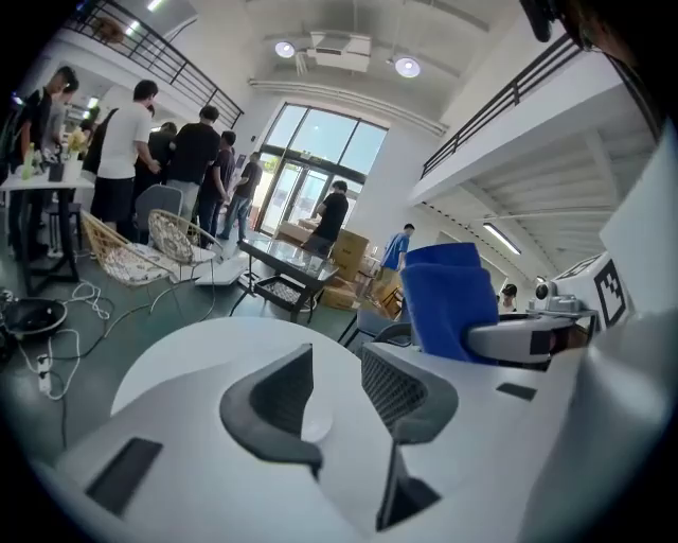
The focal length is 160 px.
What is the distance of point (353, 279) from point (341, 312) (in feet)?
2.89

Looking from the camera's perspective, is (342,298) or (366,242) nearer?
(342,298)

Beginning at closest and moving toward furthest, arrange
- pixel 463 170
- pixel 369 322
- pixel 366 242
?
pixel 369 322
pixel 463 170
pixel 366 242

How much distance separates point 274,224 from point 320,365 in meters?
4.87

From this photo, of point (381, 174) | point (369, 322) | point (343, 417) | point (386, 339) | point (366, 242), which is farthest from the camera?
point (381, 174)

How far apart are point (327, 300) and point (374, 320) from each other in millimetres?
984

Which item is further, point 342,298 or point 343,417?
point 342,298

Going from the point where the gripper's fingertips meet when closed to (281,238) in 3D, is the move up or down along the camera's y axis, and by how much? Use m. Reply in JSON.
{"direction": "up", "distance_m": 0.589}

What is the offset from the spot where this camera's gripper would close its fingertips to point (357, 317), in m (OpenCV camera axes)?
(0.150, 0.336, 1.109)

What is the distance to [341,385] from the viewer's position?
30.9 centimetres

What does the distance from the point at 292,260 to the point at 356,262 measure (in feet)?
6.28

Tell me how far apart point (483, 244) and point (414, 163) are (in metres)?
3.06

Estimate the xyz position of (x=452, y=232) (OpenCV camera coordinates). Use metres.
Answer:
(3.175, -0.974, 3.793)

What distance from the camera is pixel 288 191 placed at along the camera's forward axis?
436.0 cm

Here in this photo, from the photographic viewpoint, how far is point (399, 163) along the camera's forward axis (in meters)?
3.65

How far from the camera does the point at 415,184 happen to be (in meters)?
3.64

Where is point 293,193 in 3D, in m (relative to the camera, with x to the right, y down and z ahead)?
(-1.259, -2.170, 4.319)

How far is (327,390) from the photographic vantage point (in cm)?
28.4

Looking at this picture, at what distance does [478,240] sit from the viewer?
3.71 m

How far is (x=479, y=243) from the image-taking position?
3724 mm

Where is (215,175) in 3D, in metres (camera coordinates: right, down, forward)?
(-1.463, -1.115, 1.488)

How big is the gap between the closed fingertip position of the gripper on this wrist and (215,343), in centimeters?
30.7

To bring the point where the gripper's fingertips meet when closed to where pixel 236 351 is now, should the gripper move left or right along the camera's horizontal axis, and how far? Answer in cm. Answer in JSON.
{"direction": "left", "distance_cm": 21.0}

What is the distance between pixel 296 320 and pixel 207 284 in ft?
3.52

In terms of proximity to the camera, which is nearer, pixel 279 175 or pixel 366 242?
pixel 366 242

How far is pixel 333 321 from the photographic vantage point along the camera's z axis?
186.6 cm

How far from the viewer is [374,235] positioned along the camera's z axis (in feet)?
13.25
